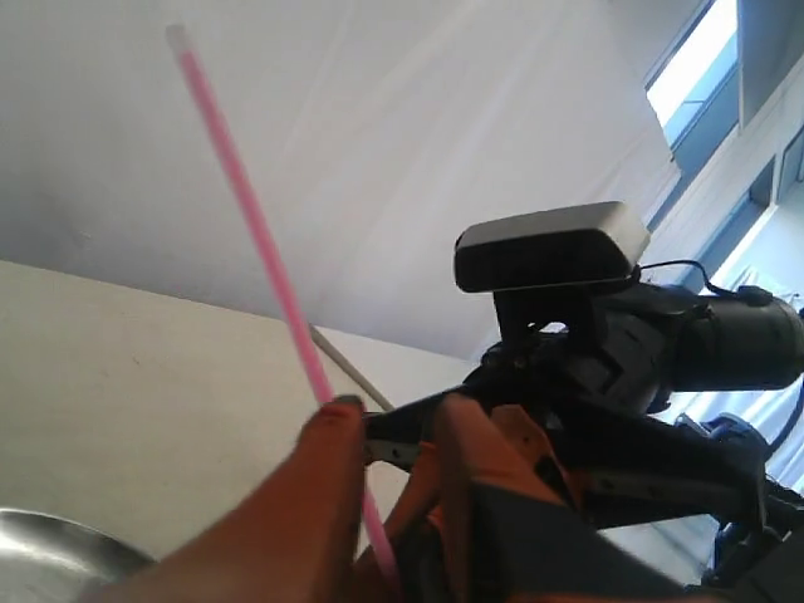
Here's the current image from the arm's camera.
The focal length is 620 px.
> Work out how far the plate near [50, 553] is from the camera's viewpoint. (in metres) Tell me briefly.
The camera depth at the plate near [50, 553] is 0.401 m.
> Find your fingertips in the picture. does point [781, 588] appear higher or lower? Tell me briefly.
In the picture, point [781, 588] appears lower than the fingertips.
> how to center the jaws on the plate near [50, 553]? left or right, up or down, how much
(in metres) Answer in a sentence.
Aligning the claw with the plate near [50, 553] in the end effector's frame takes 0.226 m to the left and 0.237 m down.
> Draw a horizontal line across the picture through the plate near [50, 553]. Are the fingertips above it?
Yes.
